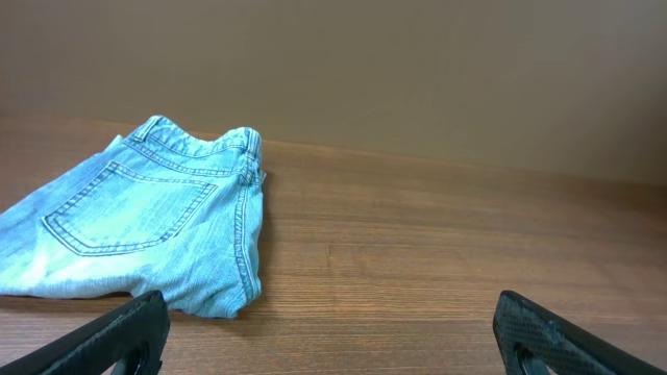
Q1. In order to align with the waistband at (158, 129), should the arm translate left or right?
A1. left

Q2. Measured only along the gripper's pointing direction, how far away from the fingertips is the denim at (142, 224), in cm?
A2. 20.4 centimetres

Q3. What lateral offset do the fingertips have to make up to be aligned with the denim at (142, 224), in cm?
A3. 18.5 centimetres to the left

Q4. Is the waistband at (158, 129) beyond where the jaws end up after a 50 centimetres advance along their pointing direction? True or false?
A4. false

